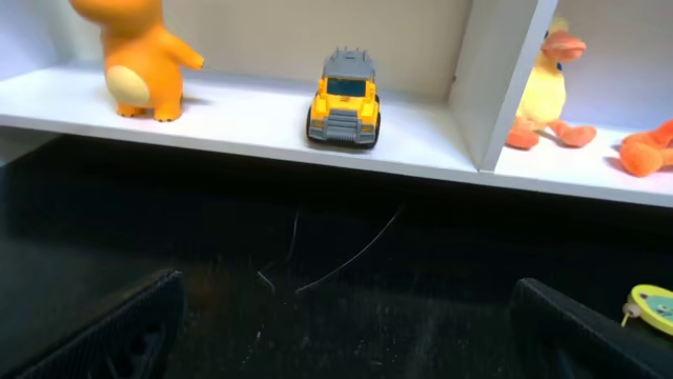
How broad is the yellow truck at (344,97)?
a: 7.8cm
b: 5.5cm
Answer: b
